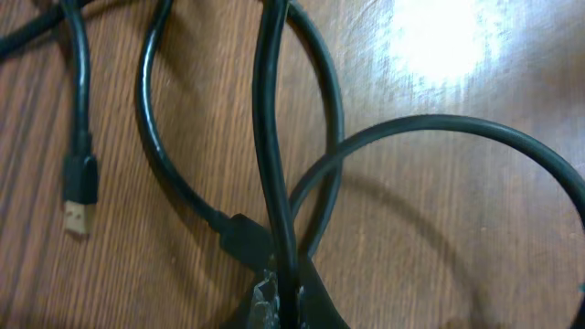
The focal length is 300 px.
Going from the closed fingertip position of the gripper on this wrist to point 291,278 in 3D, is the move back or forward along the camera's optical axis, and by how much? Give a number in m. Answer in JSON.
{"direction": "back", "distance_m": 0.019}

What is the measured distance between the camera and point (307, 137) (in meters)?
0.134

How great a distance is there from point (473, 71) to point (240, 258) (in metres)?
0.138

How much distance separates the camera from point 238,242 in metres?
0.125

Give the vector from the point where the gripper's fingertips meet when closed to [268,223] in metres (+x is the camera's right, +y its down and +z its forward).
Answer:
(-0.010, -0.008, 0.034)

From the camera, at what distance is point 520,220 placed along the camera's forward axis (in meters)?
0.132

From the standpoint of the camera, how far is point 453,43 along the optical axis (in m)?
0.142

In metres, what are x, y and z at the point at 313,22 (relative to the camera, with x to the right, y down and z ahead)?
(0.009, -0.068, 0.141)

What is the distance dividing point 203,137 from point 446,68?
11.8cm

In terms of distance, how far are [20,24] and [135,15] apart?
2.05 inches

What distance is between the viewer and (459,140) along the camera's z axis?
5.36 inches

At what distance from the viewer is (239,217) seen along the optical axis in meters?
0.128

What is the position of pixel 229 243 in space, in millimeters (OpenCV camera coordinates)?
(-27, 33, 126)

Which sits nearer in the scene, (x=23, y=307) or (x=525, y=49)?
(x=23, y=307)

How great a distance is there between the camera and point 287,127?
135 mm

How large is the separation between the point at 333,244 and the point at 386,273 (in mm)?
26

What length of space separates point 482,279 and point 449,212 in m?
0.032

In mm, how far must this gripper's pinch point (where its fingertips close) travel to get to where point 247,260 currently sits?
34

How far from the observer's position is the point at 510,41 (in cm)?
14.3

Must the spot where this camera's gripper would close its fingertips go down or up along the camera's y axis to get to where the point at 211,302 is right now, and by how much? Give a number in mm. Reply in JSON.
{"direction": "down", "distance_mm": 24}

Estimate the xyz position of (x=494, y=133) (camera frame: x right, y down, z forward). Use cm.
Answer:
(9.1, -1.4, 13.3)

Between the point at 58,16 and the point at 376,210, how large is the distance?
6.66 inches

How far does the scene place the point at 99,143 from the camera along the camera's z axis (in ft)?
0.429
